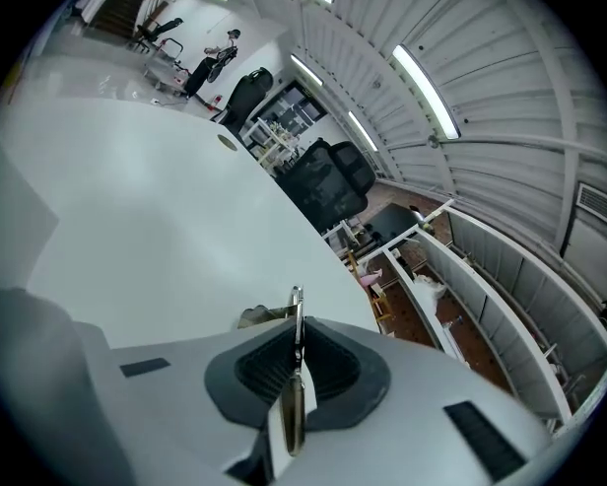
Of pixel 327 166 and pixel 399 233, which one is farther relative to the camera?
pixel 399 233

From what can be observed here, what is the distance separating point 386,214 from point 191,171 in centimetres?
279.3

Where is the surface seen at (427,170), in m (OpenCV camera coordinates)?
(2.721, -1.597, 2.523)

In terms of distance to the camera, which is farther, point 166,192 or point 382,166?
point 382,166

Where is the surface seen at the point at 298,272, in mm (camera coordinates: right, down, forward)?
(-9, 52, 258)

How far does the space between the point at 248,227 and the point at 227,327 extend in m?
0.14

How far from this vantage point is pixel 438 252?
110.0 cm

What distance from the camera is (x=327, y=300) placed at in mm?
292

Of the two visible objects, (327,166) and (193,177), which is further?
(327,166)

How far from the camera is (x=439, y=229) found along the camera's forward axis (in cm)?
183.5

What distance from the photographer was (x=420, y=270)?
1642 millimetres

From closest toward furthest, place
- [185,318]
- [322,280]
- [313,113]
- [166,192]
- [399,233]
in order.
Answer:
[185,318]
[166,192]
[322,280]
[399,233]
[313,113]

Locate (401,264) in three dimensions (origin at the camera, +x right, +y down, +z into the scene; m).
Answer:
(0.939, 0.208, 1.272)

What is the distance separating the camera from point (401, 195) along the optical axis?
333.9cm

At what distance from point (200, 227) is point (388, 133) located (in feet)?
14.51

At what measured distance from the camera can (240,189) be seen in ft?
0.81

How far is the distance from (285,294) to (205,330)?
4.56 inches

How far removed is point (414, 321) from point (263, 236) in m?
1.85

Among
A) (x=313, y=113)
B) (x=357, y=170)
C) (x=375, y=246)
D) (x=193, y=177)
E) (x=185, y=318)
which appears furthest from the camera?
(x=313, y=113)

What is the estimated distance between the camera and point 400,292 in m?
1.65

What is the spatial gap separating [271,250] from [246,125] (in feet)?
19.61

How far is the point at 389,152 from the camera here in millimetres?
3521

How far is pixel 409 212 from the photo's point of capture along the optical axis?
78.25 inches
